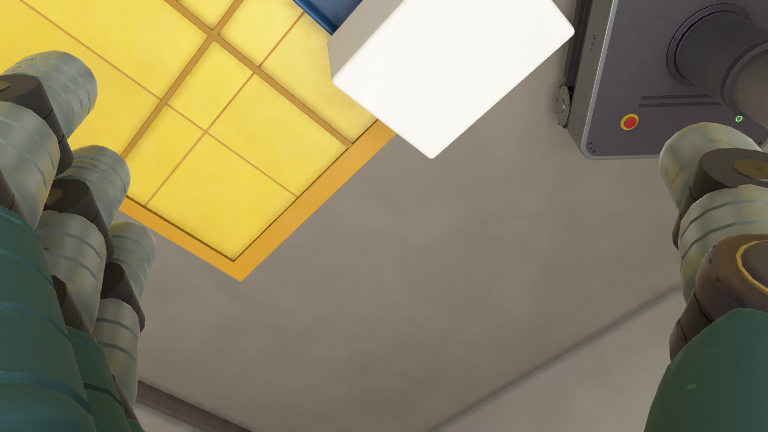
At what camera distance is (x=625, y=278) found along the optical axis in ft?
6.927

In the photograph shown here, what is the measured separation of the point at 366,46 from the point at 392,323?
1744 mm

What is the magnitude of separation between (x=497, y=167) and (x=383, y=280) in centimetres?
66.0

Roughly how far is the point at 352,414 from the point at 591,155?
183.4cm

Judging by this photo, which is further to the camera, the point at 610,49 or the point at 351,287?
the point at 351,287

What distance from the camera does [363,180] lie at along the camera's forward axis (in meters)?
1.810

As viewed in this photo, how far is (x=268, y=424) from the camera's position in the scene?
2.666m

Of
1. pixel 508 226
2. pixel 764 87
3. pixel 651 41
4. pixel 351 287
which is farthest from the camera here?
pixel 351 287

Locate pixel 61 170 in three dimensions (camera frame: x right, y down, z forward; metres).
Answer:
(-0.098, -0.014, 0.155)

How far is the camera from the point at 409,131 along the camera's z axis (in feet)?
2.380

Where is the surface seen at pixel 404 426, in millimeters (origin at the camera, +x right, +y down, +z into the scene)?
(108, 1109, 2702)

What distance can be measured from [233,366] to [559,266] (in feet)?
5.013

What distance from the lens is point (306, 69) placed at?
819mm

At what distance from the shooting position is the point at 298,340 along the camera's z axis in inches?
90.26

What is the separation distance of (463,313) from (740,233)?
2133mm

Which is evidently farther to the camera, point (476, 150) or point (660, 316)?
point (660, 316)

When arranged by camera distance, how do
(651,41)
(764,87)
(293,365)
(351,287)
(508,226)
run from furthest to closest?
(293,365) > (351,287) > (508,226) > (651,41) > (764,87)

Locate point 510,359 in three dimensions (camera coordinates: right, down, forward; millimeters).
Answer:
(592, 671, 2399)

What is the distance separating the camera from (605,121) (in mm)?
1389

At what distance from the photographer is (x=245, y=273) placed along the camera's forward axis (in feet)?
3.475

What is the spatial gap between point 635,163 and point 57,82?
6.261 feet

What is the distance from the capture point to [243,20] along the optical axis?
0.774m
